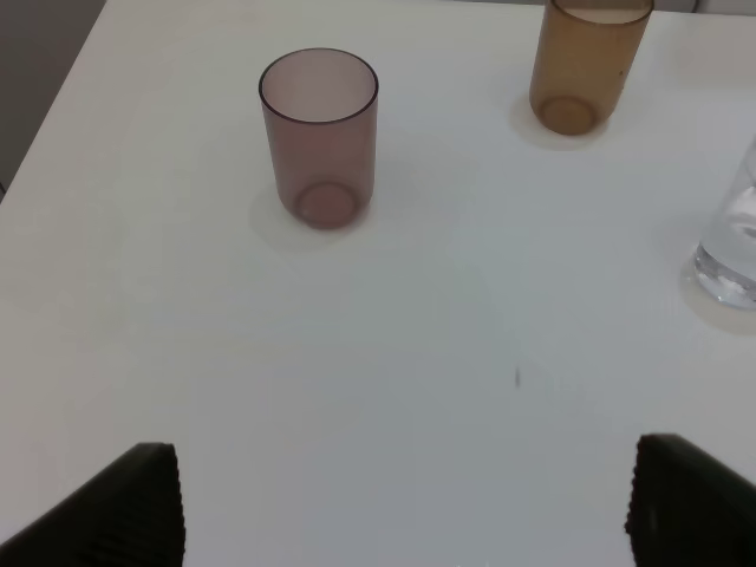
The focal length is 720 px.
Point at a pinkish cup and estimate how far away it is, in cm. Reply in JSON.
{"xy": [320, 135], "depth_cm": 37.7}
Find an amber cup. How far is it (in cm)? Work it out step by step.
Location: (585, 65)
Endpoints: (537, 54), (628, 71)
Size in the image = √((628 − 537)² + (71 − 54)²) = 93 px
Physical size ≈ 6.0 cm
Depth = focal length × physical size ÷ size in the image = 720 × 6.0 ÷ 93 = 46.5 cm
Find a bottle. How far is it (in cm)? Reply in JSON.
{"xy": [732, 236], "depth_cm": 39.8}
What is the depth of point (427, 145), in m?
0.499
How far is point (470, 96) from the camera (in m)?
0.536
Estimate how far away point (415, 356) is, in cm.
38.8
